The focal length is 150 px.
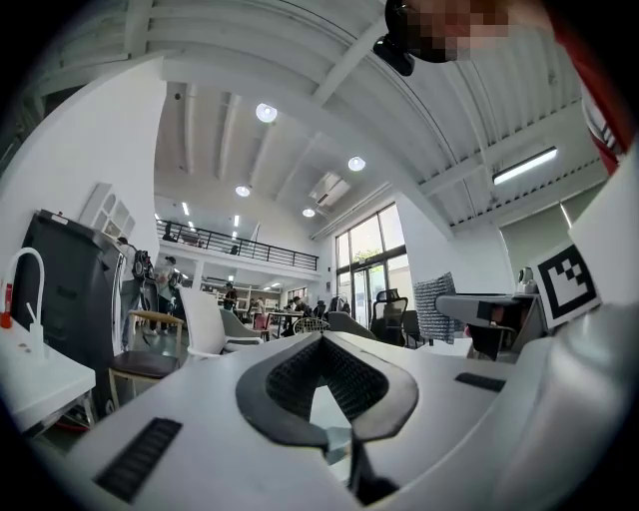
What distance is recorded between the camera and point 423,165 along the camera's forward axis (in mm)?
1645

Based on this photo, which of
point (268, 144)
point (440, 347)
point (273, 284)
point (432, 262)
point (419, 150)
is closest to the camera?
point (440, 347)

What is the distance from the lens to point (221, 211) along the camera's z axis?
5.323m

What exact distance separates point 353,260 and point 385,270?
5.125 feet

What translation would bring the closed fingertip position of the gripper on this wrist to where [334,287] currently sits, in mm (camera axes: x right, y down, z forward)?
(597, 1210, 6354)

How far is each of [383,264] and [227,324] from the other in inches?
186.45

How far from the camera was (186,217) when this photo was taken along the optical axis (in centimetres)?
482.1

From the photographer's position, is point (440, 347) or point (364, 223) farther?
point (364, 223)

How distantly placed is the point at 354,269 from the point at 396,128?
4.996m

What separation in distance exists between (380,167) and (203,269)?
655.6cm

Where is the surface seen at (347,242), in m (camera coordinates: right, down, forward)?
(1.189, -0.757, 6.559)

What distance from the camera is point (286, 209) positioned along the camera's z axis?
7.046 meters

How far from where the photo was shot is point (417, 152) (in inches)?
58.37

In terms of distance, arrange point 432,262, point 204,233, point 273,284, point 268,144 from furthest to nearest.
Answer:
point 273,284 > point 204,233 > point 268,144 > point 432,262

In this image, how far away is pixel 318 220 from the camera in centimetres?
754.2

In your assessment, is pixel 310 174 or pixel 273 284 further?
pixel 273 284

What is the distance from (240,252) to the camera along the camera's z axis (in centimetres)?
571.2

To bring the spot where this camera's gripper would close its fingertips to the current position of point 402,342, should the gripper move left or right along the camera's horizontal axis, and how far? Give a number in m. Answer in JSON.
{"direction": "right", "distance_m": 0.845}

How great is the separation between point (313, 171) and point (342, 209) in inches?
76.78

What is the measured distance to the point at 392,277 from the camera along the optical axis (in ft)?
14.659

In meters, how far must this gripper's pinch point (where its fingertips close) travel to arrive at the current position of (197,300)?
0.972

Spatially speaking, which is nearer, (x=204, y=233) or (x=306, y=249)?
(x=204, y=233)

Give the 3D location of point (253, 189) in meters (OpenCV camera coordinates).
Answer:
(-3.024, -3.123, 6.007)

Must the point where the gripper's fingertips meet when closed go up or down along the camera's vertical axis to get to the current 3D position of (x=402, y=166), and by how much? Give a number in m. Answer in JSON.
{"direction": "up", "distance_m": 1.274}

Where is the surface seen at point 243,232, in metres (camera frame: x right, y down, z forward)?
(-3.436, -1.196, 6.141)

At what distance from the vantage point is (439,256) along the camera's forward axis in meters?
3.124

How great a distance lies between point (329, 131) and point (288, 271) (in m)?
5.886
